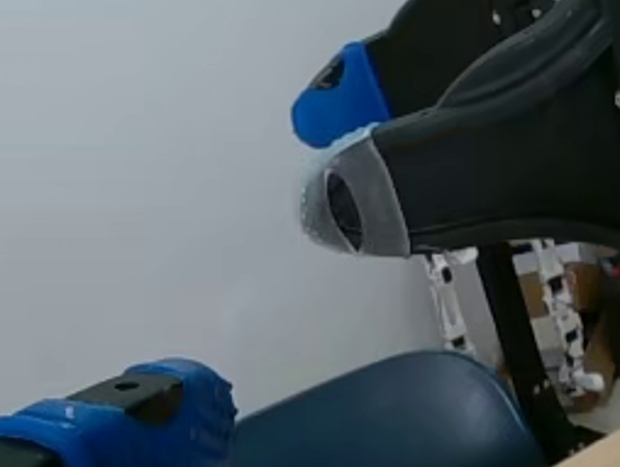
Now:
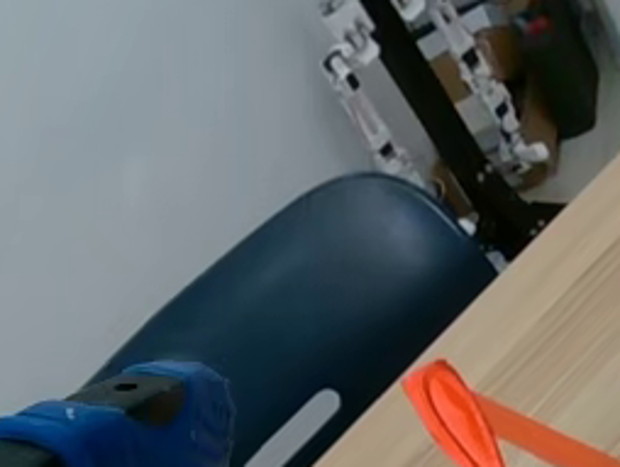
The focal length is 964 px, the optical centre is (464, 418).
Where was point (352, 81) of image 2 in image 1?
[446, 275]
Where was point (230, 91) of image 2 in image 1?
[339, 254]
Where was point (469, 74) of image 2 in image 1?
[551, 297]
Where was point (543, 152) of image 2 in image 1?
[598, 383]
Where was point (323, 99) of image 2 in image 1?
[412, 287]
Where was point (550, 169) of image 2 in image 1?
[601, 400]
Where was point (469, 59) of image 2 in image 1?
[554, 285]
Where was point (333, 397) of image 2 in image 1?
out of view
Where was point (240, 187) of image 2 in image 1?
[322, 337]
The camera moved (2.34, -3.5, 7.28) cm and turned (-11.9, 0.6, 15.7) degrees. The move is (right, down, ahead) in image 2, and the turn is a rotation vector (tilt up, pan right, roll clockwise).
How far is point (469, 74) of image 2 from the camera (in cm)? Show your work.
In image 1: (551, 297)
Lens distortion: small
Without the rotation = (551, 297) rotated by (11.9, -0.6, -15.7) degrees = (479, 69)
Disparity in x = 479 − 469 = 10 px
Pixels from centre = 479 − 464 = 15 px
Depth = (focal length × move right − pixels from centre × move ahead) / disparity = (964 × 2.34 − 15 × 7.28) / 10 = (2255.76 − 109.2) / 10 = 2146.56 / 10 = 214.7 cm
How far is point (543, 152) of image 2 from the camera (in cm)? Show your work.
In image 1: (598, 383)
Lens distortion: small
Without the rotation = (598, 383) rotated by (11.9, -0.6, -15.7) degrees = (549, 145)
Disparity in y = 145 − 152 = -7 px, too small to triangulate
Depth by eye ≈ 224.7 cm
